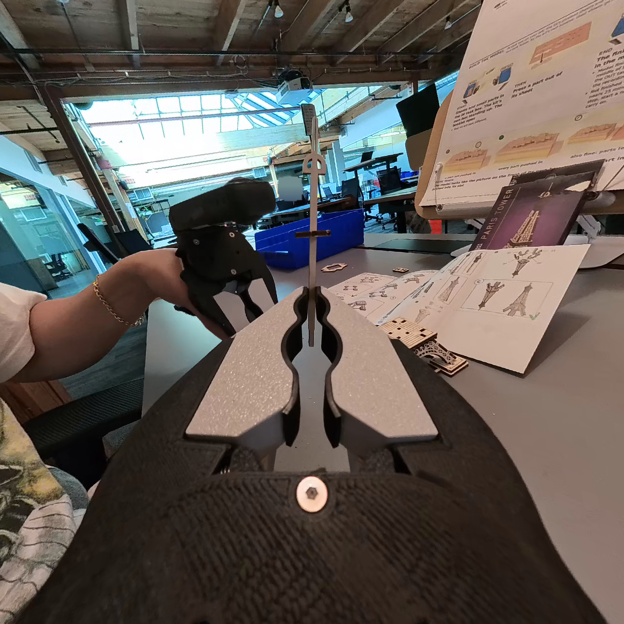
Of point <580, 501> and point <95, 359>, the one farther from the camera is point <95, 359>.
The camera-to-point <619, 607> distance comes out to 103mm.
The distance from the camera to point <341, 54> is 4748mm.
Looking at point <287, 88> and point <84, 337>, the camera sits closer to point <84, 337>.
